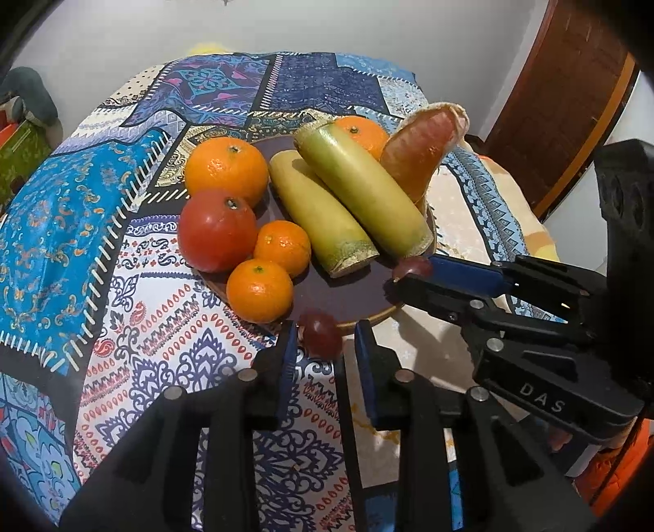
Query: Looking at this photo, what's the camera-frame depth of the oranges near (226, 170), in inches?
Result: 5.7
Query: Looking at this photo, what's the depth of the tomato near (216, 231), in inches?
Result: 4.6
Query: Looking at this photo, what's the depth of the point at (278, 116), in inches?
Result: 11.5
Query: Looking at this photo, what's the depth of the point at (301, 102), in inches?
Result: 12.5
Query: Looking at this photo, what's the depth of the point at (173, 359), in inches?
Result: 4.7
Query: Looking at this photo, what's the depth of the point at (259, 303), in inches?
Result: 4.5
